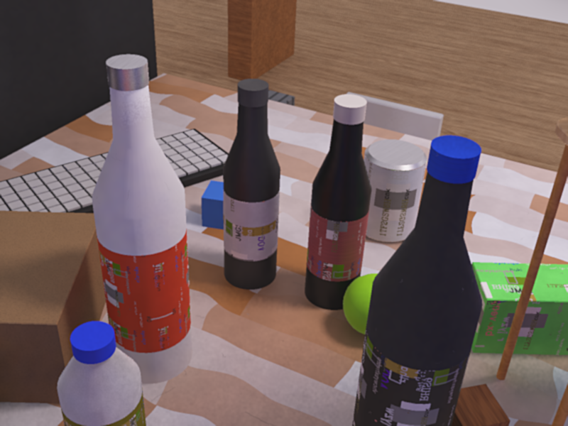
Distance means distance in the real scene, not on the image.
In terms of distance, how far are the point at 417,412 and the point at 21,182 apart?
631 mm

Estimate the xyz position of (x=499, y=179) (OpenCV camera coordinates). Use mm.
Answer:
(313, -48, 986)

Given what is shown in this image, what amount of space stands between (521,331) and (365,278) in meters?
0.162

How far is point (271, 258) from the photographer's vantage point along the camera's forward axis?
2.453ft

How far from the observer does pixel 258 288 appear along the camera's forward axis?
758 millimetres

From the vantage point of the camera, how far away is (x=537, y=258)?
57.7 cm

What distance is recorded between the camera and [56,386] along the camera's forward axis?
59.9 cm

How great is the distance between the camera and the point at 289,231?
33.68 inches

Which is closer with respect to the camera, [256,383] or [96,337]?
[96,337]

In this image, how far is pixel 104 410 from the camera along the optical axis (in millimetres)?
479

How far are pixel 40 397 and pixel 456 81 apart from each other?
3304mm

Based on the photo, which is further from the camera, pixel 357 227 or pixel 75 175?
pixel 75 175

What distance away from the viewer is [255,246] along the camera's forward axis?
72.5 centimetres

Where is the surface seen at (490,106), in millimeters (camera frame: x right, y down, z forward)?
(1012, -521, 3329)

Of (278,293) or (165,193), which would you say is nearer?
(165,193)

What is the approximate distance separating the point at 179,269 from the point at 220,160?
40.1cm

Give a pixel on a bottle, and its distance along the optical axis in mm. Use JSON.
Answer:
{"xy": [251, 194], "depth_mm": 688}

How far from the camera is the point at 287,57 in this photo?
375.9cm
